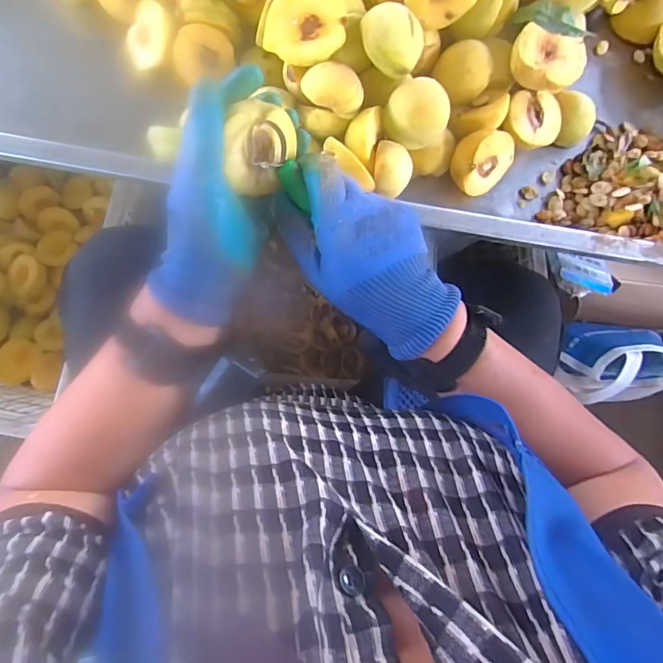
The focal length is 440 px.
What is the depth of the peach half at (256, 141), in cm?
31.9
